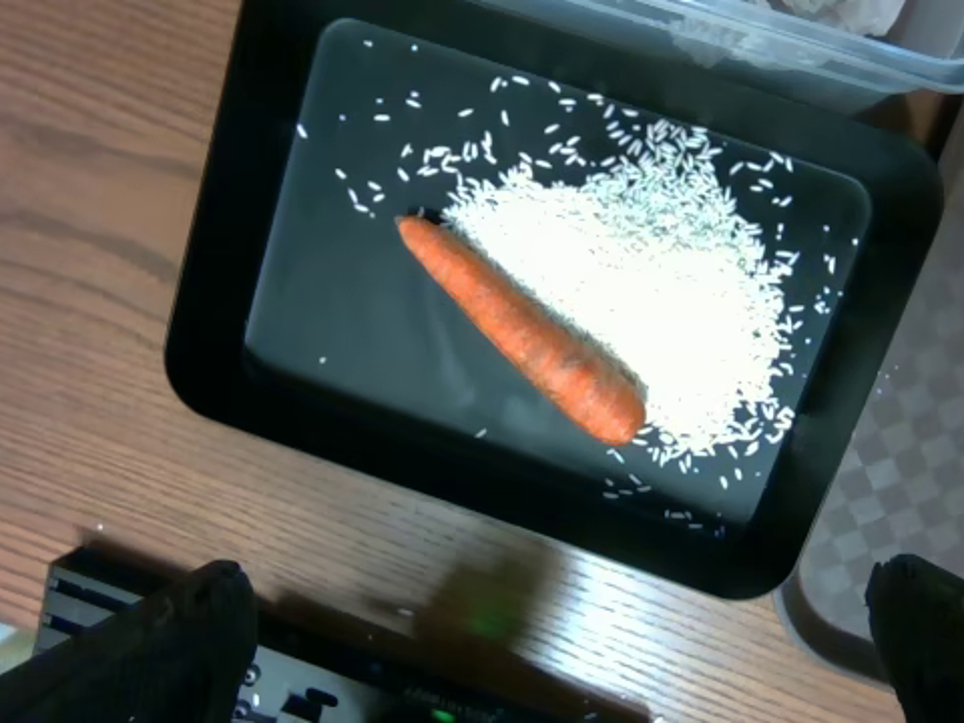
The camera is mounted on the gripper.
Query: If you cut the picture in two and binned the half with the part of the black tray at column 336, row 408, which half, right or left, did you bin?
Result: Left.
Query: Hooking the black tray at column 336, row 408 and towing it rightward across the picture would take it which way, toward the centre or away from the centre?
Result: Toward the centre.
